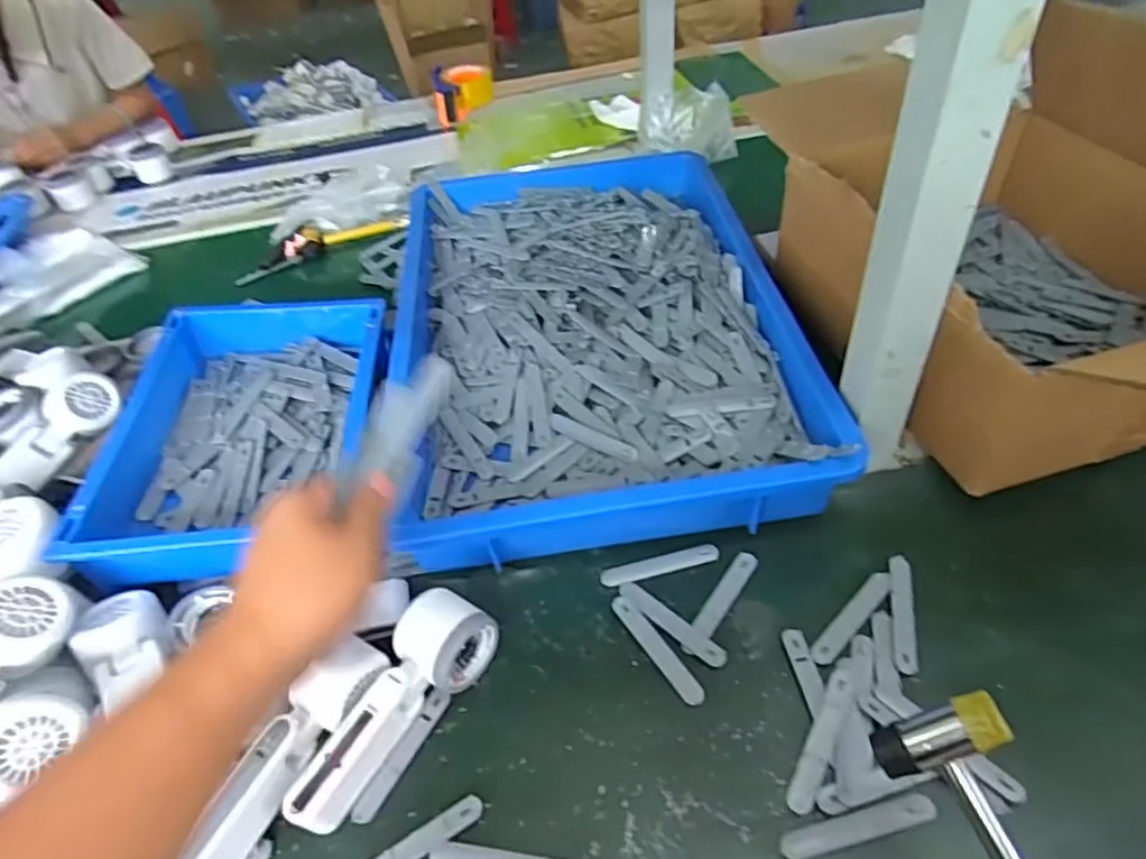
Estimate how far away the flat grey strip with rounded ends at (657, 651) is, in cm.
49.7
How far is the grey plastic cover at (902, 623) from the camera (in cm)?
49.5
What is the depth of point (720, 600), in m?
0.511
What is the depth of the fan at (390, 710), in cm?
46.7
